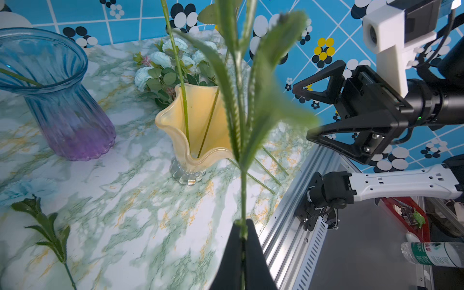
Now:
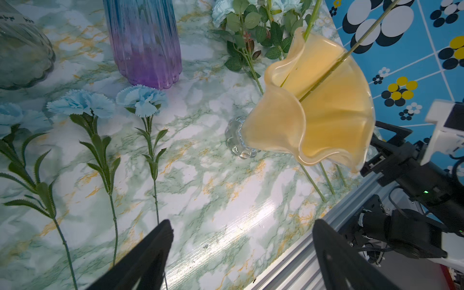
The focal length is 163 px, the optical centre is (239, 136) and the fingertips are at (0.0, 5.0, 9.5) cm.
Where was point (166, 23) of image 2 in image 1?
[86, 107]
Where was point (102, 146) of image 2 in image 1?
[49, 222]
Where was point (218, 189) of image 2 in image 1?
[175, 220]
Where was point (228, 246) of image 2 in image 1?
[197, 266]
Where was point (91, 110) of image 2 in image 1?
[33, 193]
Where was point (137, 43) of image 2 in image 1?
[65, 128]
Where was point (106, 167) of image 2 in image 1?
[57, 240]
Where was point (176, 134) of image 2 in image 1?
[123, 187]
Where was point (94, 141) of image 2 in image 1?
[40, 220]
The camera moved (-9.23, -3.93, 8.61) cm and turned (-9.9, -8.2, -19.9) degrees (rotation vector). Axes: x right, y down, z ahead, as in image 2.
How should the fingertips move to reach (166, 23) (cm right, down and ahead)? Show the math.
Same point in image 1: (86, 107)
Lens distortion: small
With the camera's turn undone = (86, 107) rotated by (9.9, 8.2, 19.9) degrees = (138, 37)
Disparity in x = 138 - 166 = -28 px
Pixels from centre = 138 - 239 = -101 px
Depth = (focal length * move right - pixels from centre * move ahead) / disparity = (163 * (-9.23) - (-101) * 8.61) / (-28) = (-1504.49 - (-869.61)) / (-28) = -634.88 / (-28) = 22.7 cm
Right of the camera: about -10.3 cm
Down from the camera: about -14.8 cm
Offset = (right, down, depth) - fingertips = (-10.3, -14.8, 22.7) - (0.0, 5.0, 9.5) = (-10.3, -19.8, 13.2) cm
Between the fingers? no
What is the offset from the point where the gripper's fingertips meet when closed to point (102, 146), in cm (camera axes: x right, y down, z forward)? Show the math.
Same point in image 1: (49, 222)
Lens distortion: small, but non-square pixels can throw off triangulation
Estimated depth: about 24.4 cm
Right of the camera: about -20.8 cm
Down from the camera: about 1.4 cm
Offset = (right, down, depth) - fingertips = (-20.8, 1.4, 24.4) - (0.0, 5.0, 9.5) = (-20.8, -3.6, 14.9) cm
Between the fingers? no
